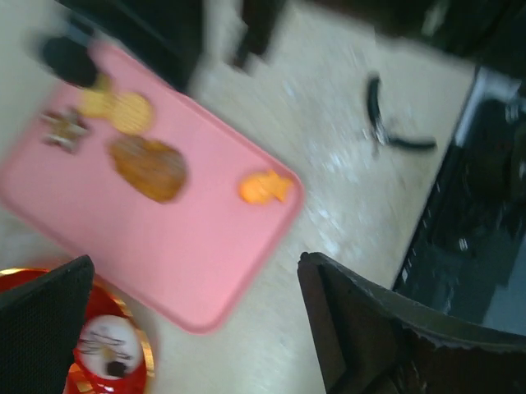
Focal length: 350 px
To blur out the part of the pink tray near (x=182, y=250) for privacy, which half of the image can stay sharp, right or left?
Right
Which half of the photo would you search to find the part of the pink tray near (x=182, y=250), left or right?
Left
